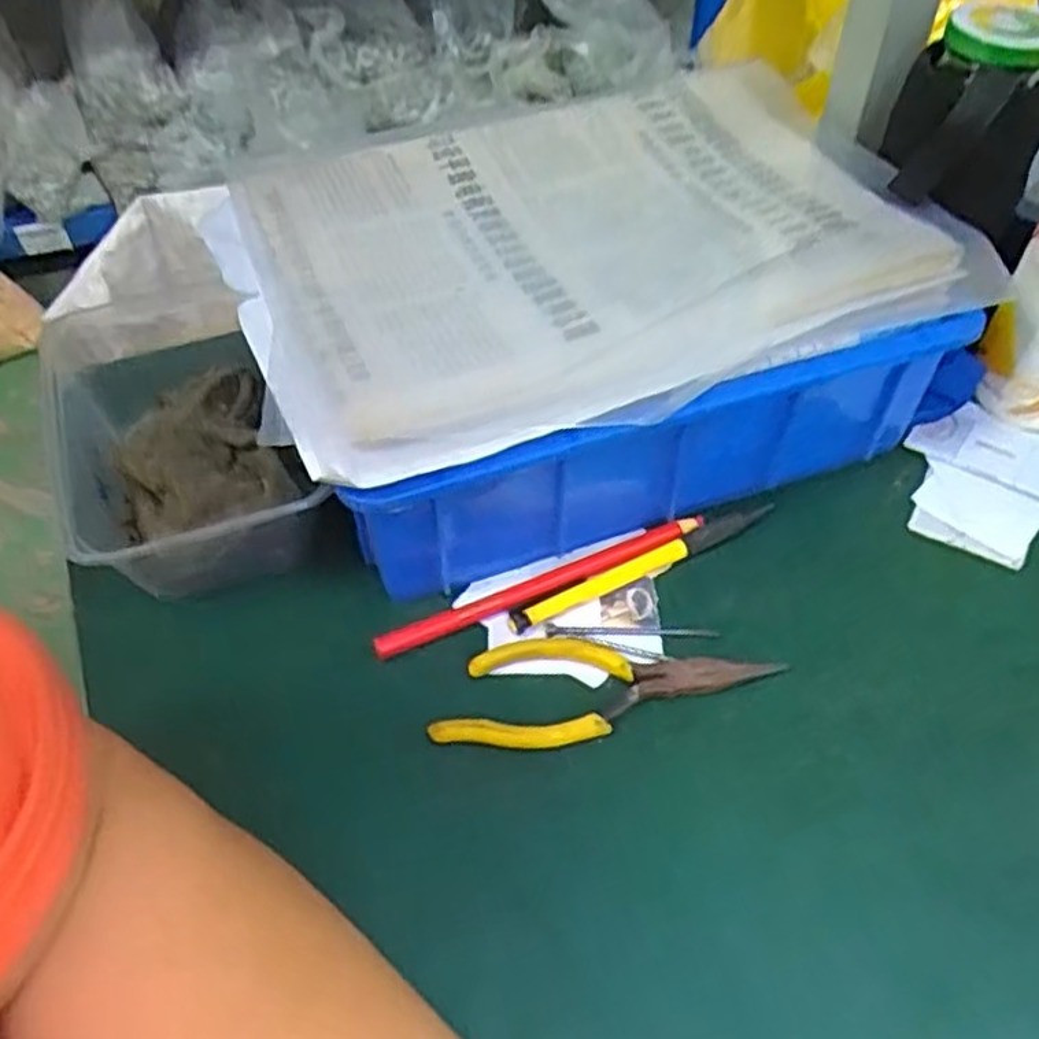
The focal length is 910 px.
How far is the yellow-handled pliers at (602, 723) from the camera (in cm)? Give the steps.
Edges: (467, 671), (785, 671)
Real size across the view ≈ 13.2 cm
Size in pixels = 785 - 467 = 318 px
Depth = focal length * real size / size in pixels = 910 * 13.2 / 318 = 37.8 cm
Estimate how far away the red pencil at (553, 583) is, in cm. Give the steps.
Edges: (373, 652), (701, 522)
Real size across the view ≈ 15.7 cm
Size in pixels = sqrt((701 - 373)^2 + (652 - 522)^2) = 353 px
Depth = focal length * real size / size in pixels = 910 * 15.7 / 353 = 40.5 cm
